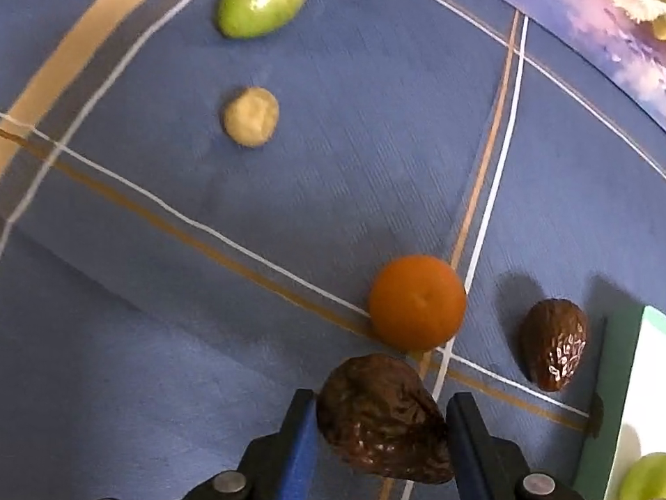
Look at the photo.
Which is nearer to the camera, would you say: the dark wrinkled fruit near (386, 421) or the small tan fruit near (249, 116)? dark wrinkled fruit
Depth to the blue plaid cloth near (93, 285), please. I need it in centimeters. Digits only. 13.7
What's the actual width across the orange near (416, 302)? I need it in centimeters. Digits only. 3.8
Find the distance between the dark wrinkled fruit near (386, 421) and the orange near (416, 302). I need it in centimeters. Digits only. 5.5
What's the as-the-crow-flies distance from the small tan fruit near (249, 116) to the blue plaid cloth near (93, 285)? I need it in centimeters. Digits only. 9.2
